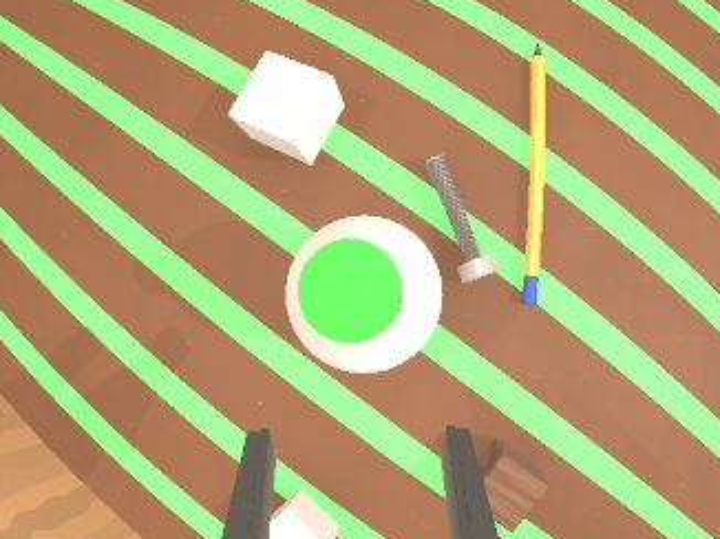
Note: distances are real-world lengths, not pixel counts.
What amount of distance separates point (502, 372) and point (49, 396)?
27.5cm

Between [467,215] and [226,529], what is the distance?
199 millimetres

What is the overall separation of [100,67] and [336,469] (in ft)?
0.954

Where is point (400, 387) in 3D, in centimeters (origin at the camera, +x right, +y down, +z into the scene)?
(2.1, 6.0, 25.6)

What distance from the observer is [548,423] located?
0.805ft

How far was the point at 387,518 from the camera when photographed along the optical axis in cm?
25.1

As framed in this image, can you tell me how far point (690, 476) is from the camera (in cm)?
23.2

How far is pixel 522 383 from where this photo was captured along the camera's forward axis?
249mm

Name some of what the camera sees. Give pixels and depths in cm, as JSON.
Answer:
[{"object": "bolt", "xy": [460, 224], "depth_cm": 24.6}, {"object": "cube", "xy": [511, 484], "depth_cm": 21.7}, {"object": "pencil", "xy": [535, 180], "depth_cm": 24.8}, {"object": "bottle", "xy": [363, 294], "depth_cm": 14.5}]

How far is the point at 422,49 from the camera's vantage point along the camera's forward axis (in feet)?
0.878

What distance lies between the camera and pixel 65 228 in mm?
286

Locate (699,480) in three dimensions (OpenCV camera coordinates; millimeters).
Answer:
(195, 116, 231)

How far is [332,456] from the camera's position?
0.257 m

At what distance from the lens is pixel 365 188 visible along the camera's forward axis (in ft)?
0.871
